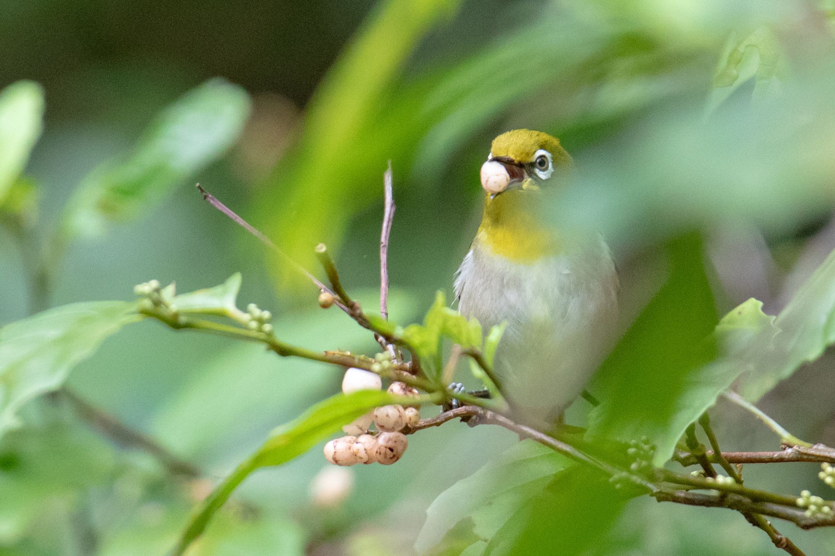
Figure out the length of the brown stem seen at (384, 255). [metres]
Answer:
about 0.064 meters
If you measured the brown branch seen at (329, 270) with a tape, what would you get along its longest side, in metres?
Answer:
about 0.077 meters
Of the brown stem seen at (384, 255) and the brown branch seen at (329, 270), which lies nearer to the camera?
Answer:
the brown branch
